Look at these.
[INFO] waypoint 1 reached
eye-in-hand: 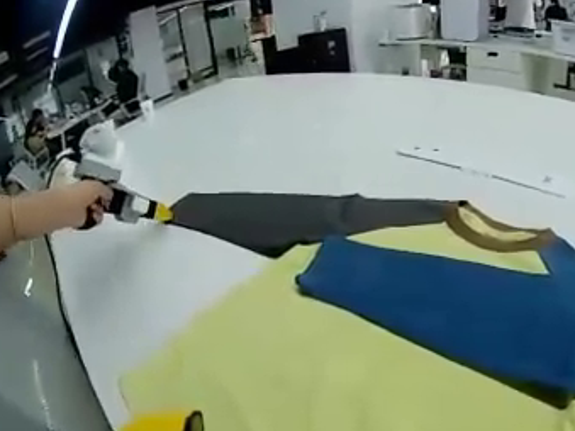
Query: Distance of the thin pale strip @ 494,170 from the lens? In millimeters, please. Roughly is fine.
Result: 472 mm
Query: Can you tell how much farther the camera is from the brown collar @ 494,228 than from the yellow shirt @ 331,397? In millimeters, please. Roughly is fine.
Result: 114 mm
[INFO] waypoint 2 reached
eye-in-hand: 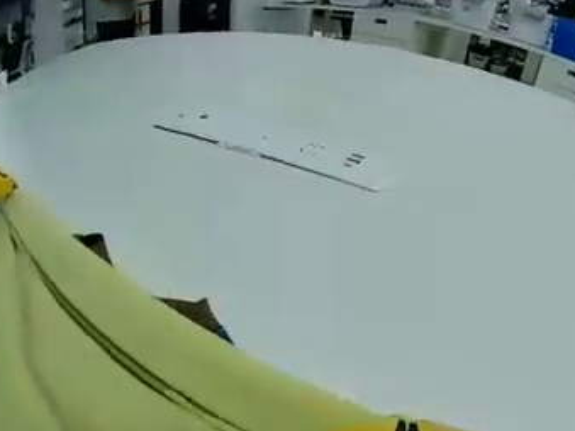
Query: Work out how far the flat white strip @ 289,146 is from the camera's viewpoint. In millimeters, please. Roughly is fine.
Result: 328 mm
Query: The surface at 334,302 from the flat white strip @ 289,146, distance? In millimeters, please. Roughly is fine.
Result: 184 mm
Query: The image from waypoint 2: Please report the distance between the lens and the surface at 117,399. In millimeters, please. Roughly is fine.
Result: 142 mm
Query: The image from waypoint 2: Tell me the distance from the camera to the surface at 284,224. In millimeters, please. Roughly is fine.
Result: 238 mm
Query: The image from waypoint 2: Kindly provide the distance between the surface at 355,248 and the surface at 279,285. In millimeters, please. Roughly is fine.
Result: 54 mm
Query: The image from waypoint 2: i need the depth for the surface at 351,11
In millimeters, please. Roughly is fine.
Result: 1976 mm
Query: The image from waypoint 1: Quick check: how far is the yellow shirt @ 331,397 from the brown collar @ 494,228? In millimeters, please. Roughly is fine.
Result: 266 mm
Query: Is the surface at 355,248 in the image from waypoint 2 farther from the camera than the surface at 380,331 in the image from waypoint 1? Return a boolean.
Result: false
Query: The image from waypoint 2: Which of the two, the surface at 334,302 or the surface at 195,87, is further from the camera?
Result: the surface at 195,87
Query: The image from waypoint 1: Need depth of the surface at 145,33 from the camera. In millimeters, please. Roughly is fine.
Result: 5495 mm
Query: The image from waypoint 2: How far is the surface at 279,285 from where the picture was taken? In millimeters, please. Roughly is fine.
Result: 195 mm
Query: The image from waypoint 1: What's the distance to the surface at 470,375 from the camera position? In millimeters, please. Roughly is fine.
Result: 219 mm
